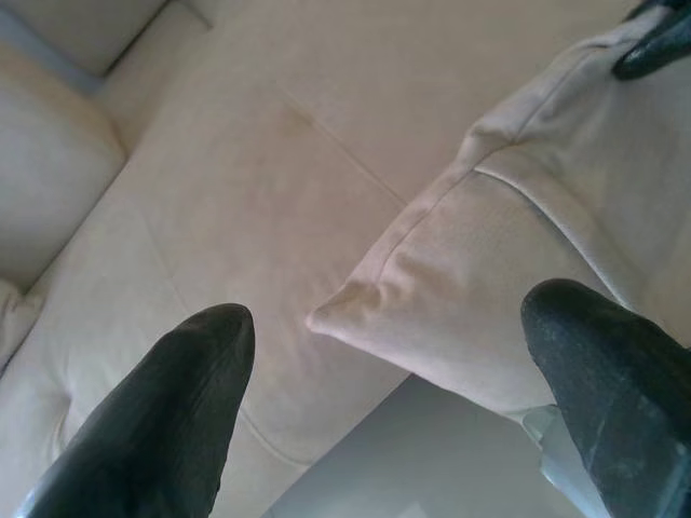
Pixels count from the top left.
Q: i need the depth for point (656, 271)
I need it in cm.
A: That's 28.1 centimeters.
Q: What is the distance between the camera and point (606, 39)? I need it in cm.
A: The depth is 24.5 centimeters.
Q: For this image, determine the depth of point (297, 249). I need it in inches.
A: Somewhere near 19.5 inches.
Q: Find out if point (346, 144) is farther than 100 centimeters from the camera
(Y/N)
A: N
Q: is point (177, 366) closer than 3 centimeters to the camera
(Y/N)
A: N
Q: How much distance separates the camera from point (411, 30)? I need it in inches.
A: Looks like 20.2 inches.
